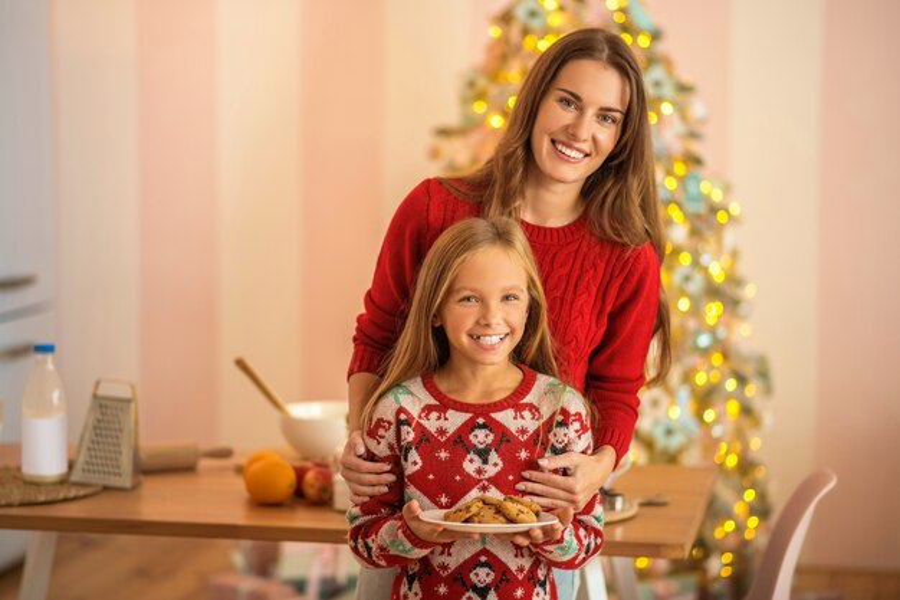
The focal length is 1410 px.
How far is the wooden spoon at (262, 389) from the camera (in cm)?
283.8
